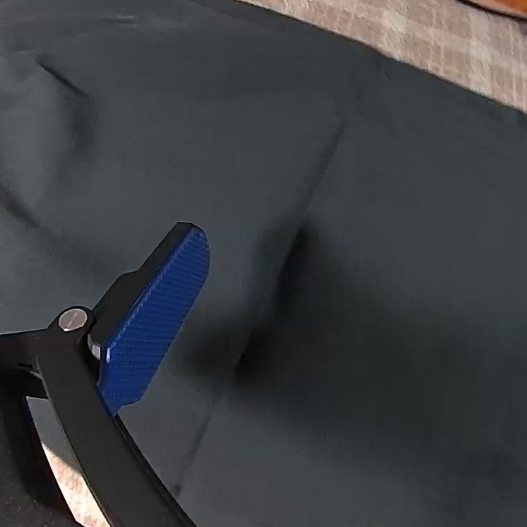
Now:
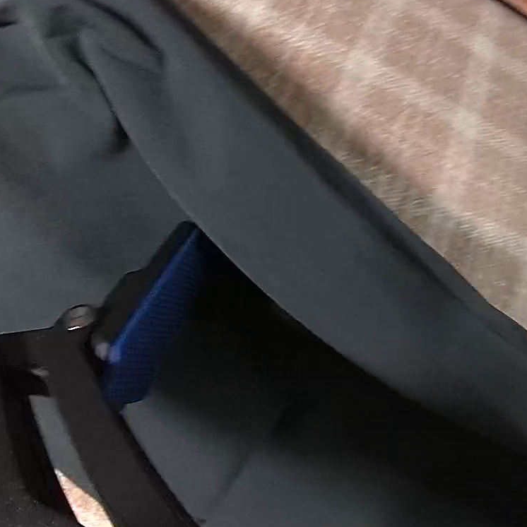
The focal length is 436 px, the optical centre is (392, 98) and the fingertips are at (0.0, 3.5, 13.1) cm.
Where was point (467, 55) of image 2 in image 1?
[377, 30]
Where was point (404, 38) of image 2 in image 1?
[315, 24]
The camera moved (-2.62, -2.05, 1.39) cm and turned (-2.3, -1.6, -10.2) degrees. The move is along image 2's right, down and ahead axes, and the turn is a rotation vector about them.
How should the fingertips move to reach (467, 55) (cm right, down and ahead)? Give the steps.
In image 1: (377, 30)
Lens distortion: small
Corrected for the turn = (377, 30) rotated by (2.3, 1.6, 10.2) degrees = (403, 12)
Parallax in x = 403 − 467 = -64 px
Pixels from centre = 403 − 392 = 11 px
Depth = (focal length × move right − pixels from centre × move ahead) ÷ parallax = (436 × (-2.62) − 11 × 1.39) ÷ (-64) = (-1142.32 − 15.29) ÷ (-64) = -1157.61 ÷ (-64) = 18.1 cm
Right of the camera = (x − centre x) × depth ÷ focal length = (467 − 392) × 18.1 ÷ 436 = 3.1 cm
Down from the camera = (y − centre y) × depth ÷ focal length = (55 − 98) × 18.1 ÷ 436 = -1.8 cm
From the fingertips = (right, down, depth) − fingertips = (3.1, -1.8, 18.1) − (0.0, 3.5, 13.1) = (3.1, -5.3, 5.0) cm
Between the fingers? no
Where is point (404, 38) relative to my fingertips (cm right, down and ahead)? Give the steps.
In image 1: (315, 24)
Lens distortion: small
Corrected for the turn = (315, 24) rotated by (2.3, 1.6, 10.2) degrees = (343, -5)
Parallax in x = 343 − 404 = -61 px
Pixels from centre = 343 − 392 = -49 px
Depth = (focal length × move right − pixels from centre × move ahead) ÷ parallax = (436 × (-2.62) − (-49) × 1.39) ÷ (-61) = (-1142.32 − (-68.11)) ÷ (-61) = -1074.21 ÷ (-61) = 17.6 cm
Right of the camera = (x − centre x) × depth ÷ focal length = (404 − 392) × 17.6 ÷ 436 = 0.5 cm
Down from the camera = (y − centre y) × depth ÷ focal length = (38 − 98) × 17.6 ÷ 436 = -2.4 cm
From the fingertips = (right, down, depth) − fingertips = (0.5, -2.4, 17.6) − (0.0, 3.5, 13.1) = (0.5, -5.9, 4.5) cm
Between the fingers? no
